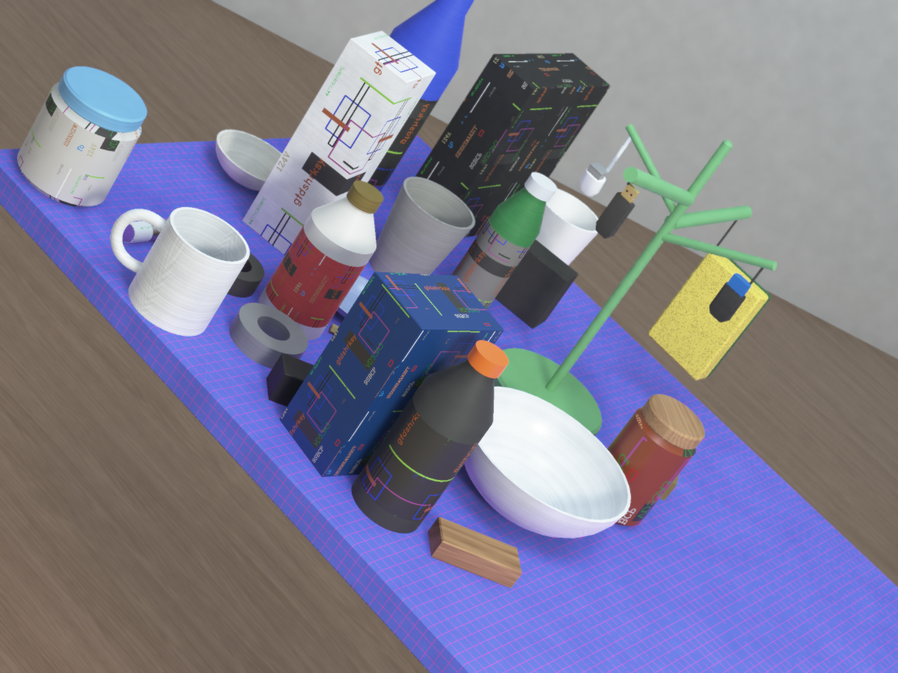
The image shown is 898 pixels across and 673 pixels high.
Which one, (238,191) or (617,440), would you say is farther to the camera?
(238,191)

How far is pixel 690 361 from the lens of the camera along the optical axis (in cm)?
188.4

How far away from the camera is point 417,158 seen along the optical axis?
212.4cm

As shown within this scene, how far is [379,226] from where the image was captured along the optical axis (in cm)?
193.0

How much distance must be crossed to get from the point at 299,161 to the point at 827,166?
336.7cm

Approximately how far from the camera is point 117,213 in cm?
166.1

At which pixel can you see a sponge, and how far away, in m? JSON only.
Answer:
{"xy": [695, 324], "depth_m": 1.876}

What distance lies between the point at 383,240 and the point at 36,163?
374 millimetres

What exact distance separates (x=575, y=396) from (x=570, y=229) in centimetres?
21.3

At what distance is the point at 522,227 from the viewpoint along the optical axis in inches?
71.82

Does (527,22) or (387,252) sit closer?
(387,252)

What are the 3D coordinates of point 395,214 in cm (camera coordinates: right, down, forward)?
(-5.2, -12.0, 181.4)

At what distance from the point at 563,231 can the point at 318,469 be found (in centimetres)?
55.2

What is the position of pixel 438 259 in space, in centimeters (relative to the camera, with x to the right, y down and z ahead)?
(-1.0, -7.6, 182.9)

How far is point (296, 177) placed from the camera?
5.709ft

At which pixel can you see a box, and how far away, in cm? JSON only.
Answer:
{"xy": [512, 128], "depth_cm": 190.7}

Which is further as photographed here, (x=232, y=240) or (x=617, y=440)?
(x=617, y=440)

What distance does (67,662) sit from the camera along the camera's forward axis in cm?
250.4

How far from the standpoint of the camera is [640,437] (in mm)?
1661
